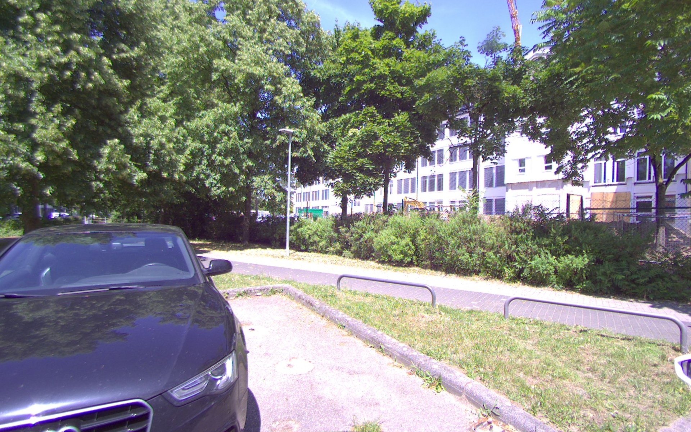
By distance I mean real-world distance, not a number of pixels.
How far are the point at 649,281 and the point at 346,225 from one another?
8.95m

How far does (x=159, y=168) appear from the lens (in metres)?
10.3

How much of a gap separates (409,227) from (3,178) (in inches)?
414

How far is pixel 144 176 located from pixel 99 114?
2.00 meters

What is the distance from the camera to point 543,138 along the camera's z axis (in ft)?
30.9

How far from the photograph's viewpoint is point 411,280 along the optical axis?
8.35 m

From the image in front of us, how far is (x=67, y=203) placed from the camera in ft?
42.0

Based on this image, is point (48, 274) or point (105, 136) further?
point (105, 136)

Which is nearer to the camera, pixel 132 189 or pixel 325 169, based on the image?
pixel 132 189

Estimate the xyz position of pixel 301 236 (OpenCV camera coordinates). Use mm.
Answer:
(-1982, 715, 14974)

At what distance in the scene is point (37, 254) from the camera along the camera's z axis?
3413mm

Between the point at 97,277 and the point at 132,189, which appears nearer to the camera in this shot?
the point at 97,277

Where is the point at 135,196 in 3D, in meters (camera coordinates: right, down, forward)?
(-6.21, -0.63, 10.36)

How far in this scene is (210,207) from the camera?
24394 millimetres

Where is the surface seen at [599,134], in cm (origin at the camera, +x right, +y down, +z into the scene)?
(653, -211, 920)

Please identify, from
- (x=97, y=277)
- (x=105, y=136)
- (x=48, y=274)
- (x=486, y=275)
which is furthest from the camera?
(x=105, y=136)

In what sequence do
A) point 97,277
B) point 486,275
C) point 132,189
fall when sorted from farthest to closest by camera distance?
point 132,189
point 486,275
point 97,277

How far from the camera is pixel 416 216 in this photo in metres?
11.8

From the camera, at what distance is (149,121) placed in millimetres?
10679

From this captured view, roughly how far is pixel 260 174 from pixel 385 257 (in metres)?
6.59

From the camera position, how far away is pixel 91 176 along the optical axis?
9.77 metres

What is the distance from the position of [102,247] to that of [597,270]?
9.00m

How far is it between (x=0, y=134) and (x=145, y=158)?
3041 mm
